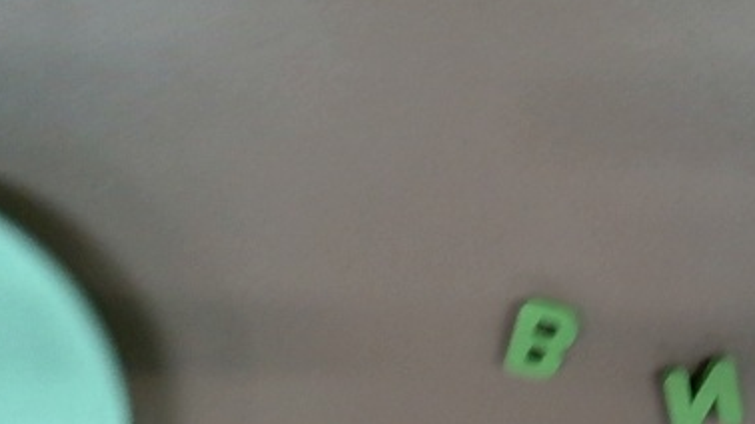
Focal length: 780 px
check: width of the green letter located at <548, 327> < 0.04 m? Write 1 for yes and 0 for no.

1

